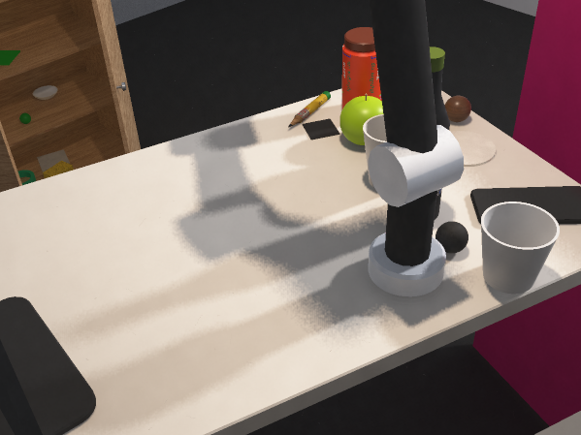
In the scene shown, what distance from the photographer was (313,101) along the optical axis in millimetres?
1168

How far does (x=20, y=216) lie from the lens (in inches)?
38.70

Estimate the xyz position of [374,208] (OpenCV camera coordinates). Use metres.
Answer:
(0.115, -0.012, 0.967)

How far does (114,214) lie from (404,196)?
43.7 centimetres

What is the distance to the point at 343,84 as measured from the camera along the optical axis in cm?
112.2

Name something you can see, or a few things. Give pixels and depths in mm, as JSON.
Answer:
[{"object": "marker", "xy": [310, 108], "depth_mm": 1155}, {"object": "cup", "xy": [519, 232], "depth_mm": 853}, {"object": "ball", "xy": [452, 236], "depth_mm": 866}]

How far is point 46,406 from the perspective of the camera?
719 mm

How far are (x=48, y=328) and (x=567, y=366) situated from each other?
1242 millimetres

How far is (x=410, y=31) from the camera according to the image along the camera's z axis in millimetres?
681

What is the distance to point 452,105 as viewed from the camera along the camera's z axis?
1103 millimetres

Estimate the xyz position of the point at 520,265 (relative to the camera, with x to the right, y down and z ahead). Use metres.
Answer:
(0.255, 0.054, 0.796)

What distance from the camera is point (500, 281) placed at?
0.826 m

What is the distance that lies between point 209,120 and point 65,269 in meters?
2.113

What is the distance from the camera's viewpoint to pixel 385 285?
2.734 ft
